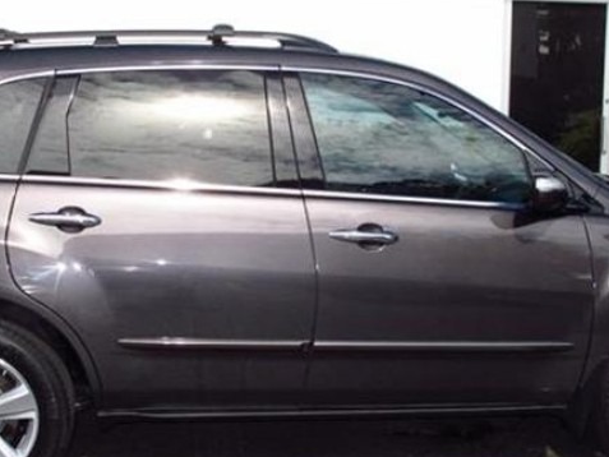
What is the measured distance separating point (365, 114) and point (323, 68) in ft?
0.83

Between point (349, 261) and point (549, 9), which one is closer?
point (349, 261)

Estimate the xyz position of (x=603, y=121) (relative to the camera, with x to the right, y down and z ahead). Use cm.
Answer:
(256, -91, 919)

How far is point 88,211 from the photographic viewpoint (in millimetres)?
3988

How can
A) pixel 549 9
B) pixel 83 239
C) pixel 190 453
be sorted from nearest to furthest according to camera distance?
pixel 83 239, pixel 190 453, pixel 549 9

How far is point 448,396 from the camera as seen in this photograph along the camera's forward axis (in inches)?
167

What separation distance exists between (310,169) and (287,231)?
28 centimetres

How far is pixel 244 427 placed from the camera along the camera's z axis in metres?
5.07

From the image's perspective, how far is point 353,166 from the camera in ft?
13.7

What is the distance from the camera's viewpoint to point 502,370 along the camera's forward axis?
13.9 feet

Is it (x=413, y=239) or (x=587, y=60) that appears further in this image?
(x=587, y=60)

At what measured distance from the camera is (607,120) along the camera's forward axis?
919 centimetres

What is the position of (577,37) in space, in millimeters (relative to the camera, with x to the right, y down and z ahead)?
(2319, -1619, 9122)

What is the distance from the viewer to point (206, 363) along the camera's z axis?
406 cm

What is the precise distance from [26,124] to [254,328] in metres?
1.19

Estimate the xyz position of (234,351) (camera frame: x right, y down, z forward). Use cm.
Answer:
(-27, 47, 406)

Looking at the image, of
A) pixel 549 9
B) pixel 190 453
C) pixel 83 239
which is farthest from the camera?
pixel 549 9

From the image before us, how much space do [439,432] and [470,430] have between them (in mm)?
155

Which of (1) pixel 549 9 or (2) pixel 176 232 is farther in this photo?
(1) pixel 549 9

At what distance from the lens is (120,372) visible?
404cm

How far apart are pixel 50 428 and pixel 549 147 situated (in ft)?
7.53

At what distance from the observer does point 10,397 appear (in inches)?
157

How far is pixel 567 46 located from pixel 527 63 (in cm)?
39
